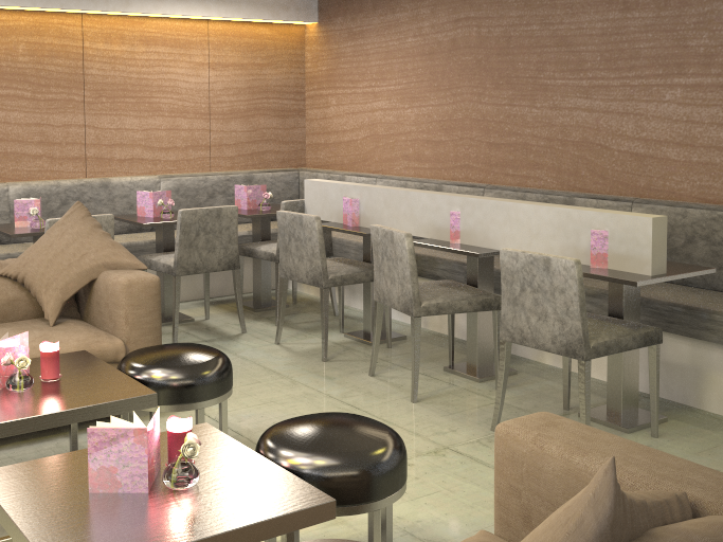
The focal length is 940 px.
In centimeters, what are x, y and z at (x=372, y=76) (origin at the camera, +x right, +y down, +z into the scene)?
(8, -139, 662)

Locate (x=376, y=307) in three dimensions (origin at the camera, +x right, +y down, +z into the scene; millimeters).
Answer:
(70, 174, 4613)

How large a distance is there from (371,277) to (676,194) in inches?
63.7

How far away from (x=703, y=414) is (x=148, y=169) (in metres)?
4.10

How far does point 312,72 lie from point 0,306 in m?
3.84

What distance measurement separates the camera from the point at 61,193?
20.0 feet

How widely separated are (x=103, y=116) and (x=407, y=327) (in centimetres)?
258

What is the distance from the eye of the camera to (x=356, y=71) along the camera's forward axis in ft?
22.2

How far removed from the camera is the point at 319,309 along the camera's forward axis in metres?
6.20

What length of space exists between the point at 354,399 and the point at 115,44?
11.1 ft

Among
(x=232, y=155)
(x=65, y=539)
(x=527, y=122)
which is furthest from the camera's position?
(x=232, y=155)

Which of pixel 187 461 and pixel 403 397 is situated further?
pixel 403 397

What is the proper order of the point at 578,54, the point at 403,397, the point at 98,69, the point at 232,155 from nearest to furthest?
the point at 403,397
the point at 578,54
the point at 98,69
the point at 232,155

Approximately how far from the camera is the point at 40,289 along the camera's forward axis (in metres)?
3.97

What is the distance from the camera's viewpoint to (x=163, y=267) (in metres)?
5.35

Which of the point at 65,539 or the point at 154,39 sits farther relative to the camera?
the point at 154,39

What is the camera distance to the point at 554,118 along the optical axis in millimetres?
5327

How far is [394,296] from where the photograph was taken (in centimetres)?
441

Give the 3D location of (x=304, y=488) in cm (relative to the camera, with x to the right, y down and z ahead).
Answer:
(-14, 52, 231)

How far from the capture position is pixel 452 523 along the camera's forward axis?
3.10m

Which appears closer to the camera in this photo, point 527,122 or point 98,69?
point 527,122

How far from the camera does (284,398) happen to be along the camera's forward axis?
171 inches

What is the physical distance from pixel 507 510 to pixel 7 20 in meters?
5.06
